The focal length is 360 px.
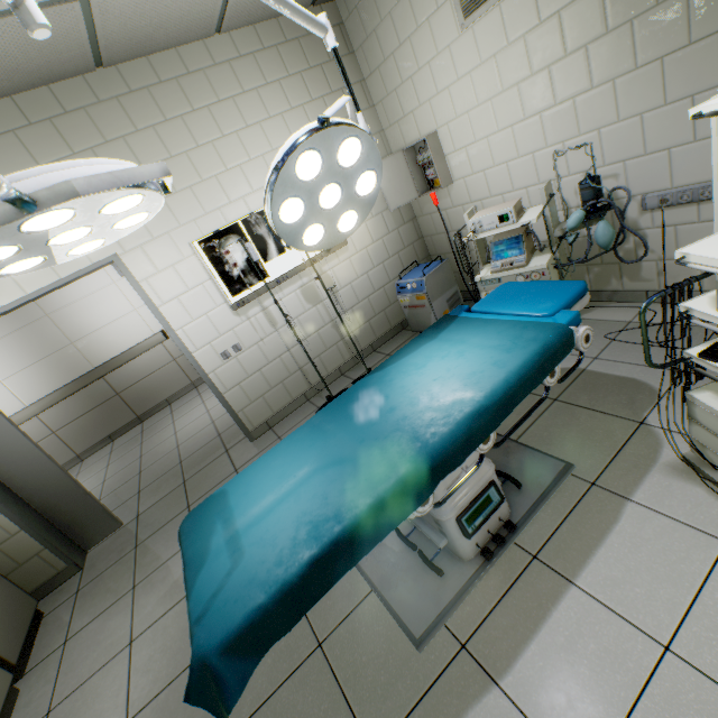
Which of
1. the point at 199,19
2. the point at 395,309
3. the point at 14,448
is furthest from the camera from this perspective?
the point at 395,309

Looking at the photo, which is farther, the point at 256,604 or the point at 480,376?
the point at 480,376

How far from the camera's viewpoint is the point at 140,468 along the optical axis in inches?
178

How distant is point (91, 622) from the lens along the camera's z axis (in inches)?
102

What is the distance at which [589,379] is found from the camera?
2441mm

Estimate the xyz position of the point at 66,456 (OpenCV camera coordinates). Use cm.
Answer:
(-461, 153, 567)

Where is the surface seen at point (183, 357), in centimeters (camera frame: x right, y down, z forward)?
(-307, -3, 627)

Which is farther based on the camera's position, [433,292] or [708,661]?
[433,292]

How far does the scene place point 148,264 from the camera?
122 inches

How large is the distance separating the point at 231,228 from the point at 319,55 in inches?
76.9

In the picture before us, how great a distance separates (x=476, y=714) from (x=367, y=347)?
335cm

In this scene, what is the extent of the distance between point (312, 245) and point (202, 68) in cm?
249

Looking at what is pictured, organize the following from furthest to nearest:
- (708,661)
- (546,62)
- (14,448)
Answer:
(14,448) > (546,62) > (708,661)

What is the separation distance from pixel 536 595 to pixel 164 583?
2.49 m

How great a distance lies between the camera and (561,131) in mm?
2652

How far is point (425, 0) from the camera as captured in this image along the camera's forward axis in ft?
9.39

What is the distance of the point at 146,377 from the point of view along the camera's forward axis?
604 centimetres

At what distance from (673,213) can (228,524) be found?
3.25m

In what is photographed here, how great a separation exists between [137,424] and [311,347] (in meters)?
4.03

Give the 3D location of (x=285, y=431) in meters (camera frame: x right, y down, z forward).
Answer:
(-0.75, 0.74, 3.68)

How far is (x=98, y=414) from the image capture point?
19.0ft

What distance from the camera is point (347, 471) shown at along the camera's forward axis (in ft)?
4.44
